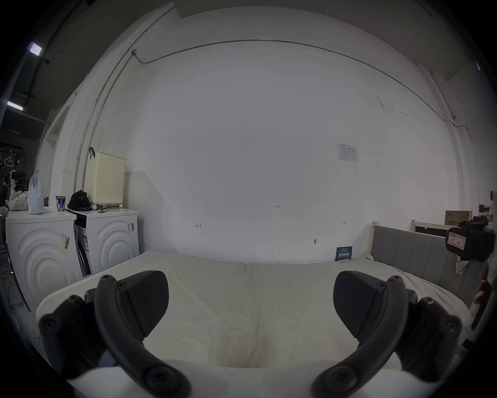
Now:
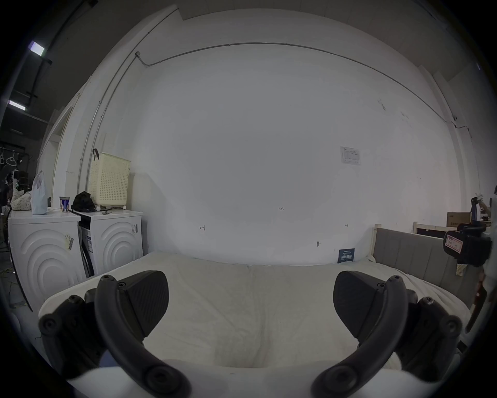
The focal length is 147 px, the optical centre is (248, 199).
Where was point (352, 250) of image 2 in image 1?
[350, 248]
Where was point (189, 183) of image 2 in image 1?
[185, 180]
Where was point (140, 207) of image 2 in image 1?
[137, 205]
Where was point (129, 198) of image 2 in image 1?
[125, 197]
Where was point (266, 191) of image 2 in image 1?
[262, 188]
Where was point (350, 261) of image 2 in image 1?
[348, 259]
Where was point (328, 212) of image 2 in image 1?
[325, 210]
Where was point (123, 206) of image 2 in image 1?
[119, 204]
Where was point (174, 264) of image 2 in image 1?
[170, 263]
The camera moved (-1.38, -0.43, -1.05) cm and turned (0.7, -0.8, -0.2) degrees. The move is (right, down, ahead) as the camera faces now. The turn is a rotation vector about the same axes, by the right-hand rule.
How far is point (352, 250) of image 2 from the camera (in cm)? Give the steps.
Match in image 1: (350, 248)
Lens distortion: too large to triangulate
Depth by eye ≈ 108.9 cm
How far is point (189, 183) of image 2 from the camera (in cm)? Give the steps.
Match in image 1: (185, 180)
Lens distortion: small
With the camera's turn undone = (185, 180) rotated by (-0.7, 0.8, 0.2) degrees = (188, 182)
Shift in x = 188 - 189 = -1 px, too small to triangulate
Depth by eye ≈ 123.1 cm
